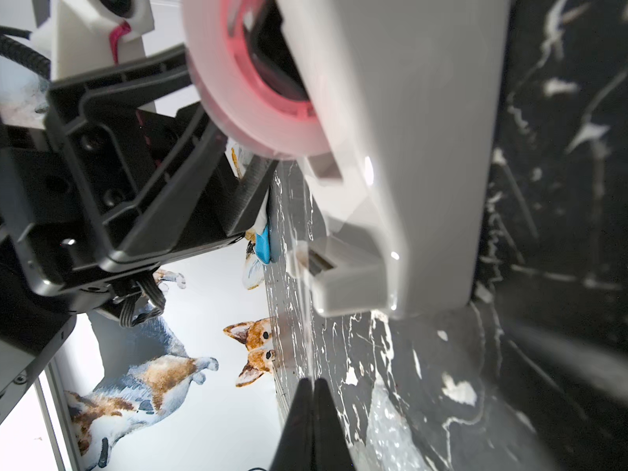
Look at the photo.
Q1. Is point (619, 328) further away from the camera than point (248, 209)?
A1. no

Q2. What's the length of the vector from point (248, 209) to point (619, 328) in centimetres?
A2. 13.0 centimetres

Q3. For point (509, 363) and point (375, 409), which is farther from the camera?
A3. point (375, 409)

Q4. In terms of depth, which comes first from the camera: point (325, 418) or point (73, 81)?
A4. point (325, 418)

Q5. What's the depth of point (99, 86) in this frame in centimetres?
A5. 9.9 centimetres

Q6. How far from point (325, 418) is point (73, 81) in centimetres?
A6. 13.5 centimetres

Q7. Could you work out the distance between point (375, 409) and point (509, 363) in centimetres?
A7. 9.7 centimetres

